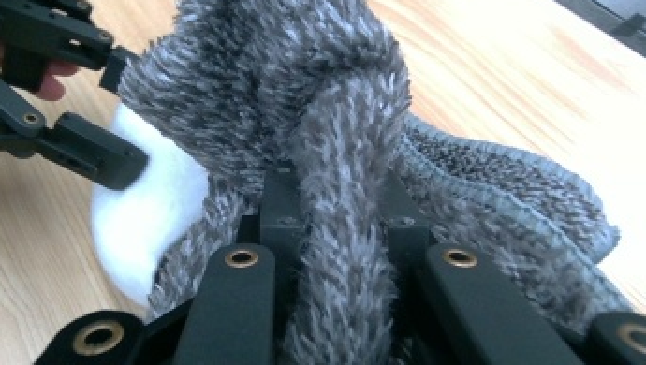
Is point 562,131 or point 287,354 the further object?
point 562,131

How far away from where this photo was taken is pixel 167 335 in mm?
65

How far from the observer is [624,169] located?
281 mm

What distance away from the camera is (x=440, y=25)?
13.29 inches

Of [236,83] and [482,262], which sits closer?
[482,262]

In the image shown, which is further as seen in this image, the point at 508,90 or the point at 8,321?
the point at 508,90

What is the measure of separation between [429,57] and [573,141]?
11.6 centimetres

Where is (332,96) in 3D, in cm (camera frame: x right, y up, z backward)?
(0.2, 1.9, -8.8)

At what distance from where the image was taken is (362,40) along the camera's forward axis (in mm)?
87

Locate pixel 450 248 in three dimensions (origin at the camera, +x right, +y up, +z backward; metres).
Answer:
(0.024, -0.012, -0.078)

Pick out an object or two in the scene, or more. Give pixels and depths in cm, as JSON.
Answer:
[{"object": "grey cloth", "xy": [309, 87], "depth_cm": 9.2}]

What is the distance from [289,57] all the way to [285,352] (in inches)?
2.39

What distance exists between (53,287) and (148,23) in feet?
0.712

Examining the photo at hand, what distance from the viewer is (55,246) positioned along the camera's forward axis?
9.08 inches

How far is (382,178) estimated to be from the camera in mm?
88

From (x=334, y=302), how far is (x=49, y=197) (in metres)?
0.245

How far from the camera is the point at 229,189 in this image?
113 mm

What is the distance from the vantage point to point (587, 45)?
336mm
